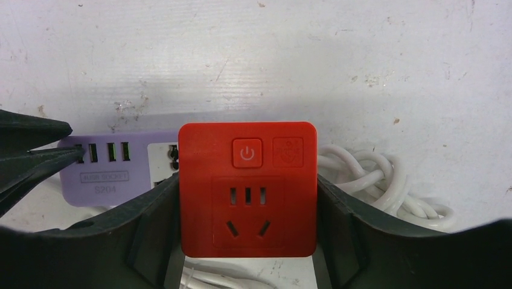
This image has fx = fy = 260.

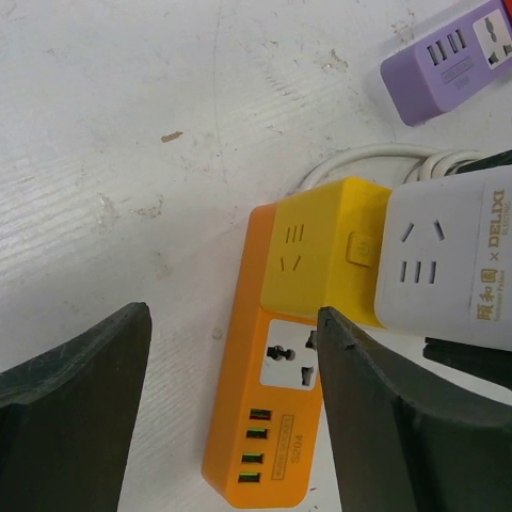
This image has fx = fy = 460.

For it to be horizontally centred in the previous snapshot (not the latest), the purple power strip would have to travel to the right.
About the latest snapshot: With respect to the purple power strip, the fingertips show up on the left side of the frame.
